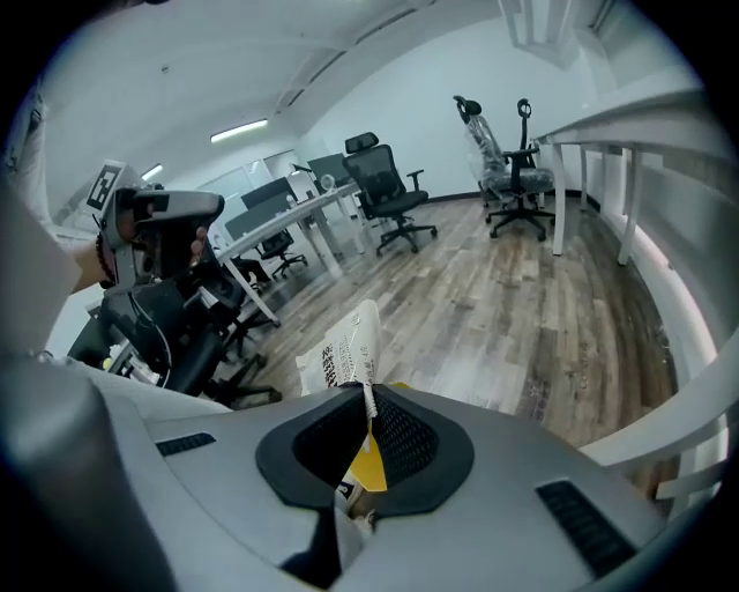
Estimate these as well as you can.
**Question:** Which sits closer to the camera, pixel (449, 179) or pixel (327, 319), in this frame?
(1) pixel (327, 319)
(2) pixel (449, 179)
**Answer:** 1

**Question:** For this image, determine the depth of pixel (211, 296).
(1) 968 millimetres
(2) 612 millimetres
(3) 1529 millimetres
(4) 387 millimetres
**Answer:** 1

**Question:** From the camera, how far is pixel (437, 174)?
(1) 2345 millimetres
(2) 1187 millimetres
**Answer:** 1

